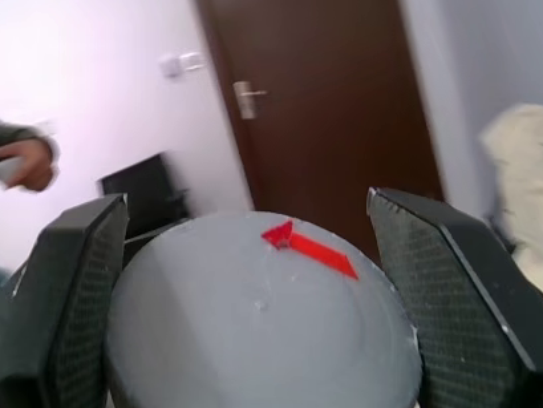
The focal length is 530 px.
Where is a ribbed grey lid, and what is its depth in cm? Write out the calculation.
Pixel: (266, 368)
Edge pixels: (108, 354), (417, 354)
Span in pixels = 417 - 108 = 309 px
Actual span ≈ 4.5 cm
Distance from the camera = focal length · actual span / span in pixels = 530 · 4.5 / 309 = 7.7 cm
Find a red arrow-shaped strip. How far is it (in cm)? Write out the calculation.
Pixel: (284, 238)
Edge pixels: (274, 228), (354, 278)
Span in pixels = √((354 - 274)² + (278 - 228)²) = 94 px
Actual span ≈ 1.6 cm
Distance from the camera = focal length · actual span / span in pixels = 530 · 1.6 / 94 = 9.0 cm
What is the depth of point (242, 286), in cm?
8.3
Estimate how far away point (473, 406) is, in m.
0.07
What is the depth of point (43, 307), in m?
0.06
